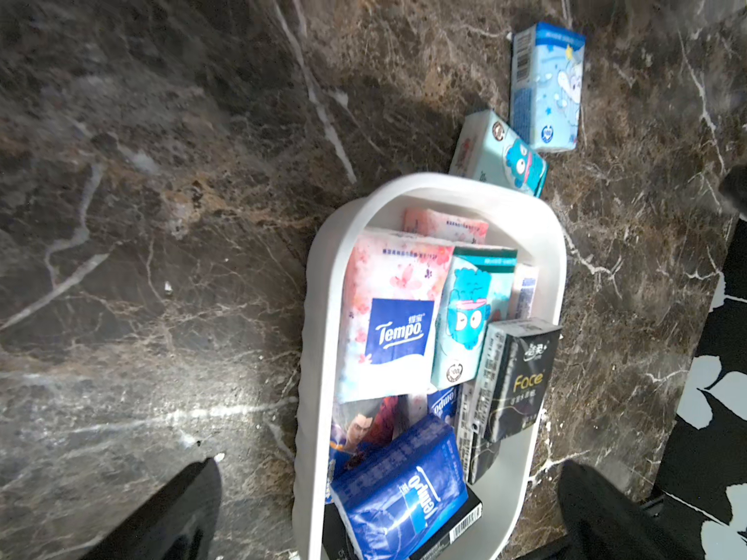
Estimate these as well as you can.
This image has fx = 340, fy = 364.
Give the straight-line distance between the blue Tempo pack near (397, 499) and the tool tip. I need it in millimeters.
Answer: around 98 mm
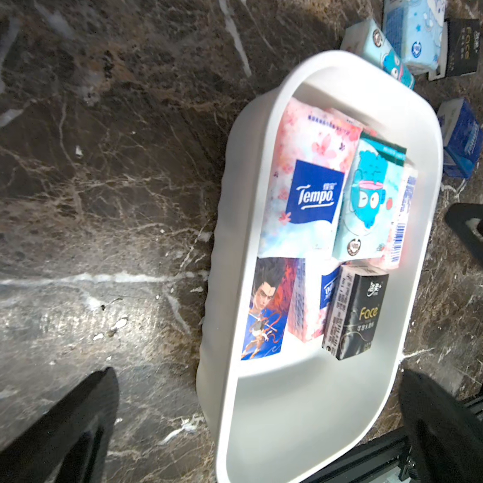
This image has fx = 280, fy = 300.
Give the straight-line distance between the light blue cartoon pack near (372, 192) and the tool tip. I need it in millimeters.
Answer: around 120 mm
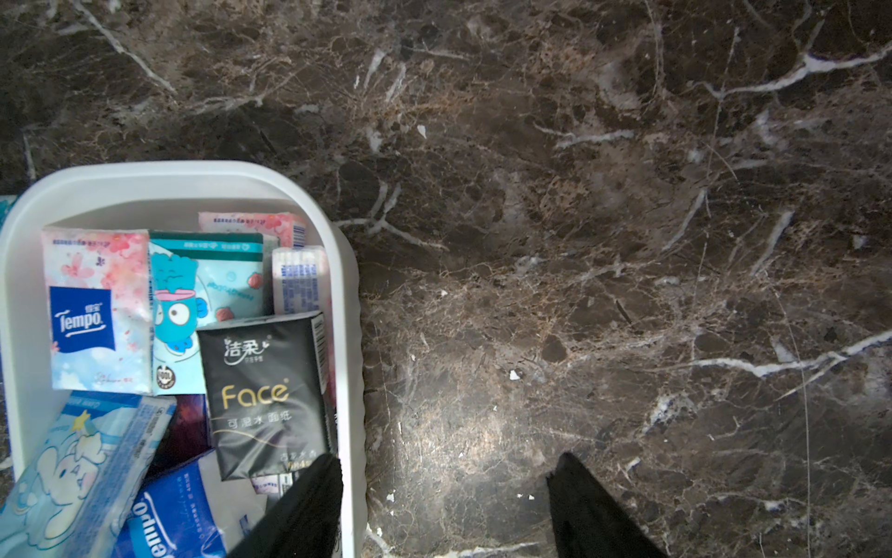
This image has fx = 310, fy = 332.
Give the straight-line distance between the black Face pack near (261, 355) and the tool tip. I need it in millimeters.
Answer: around 86 mm
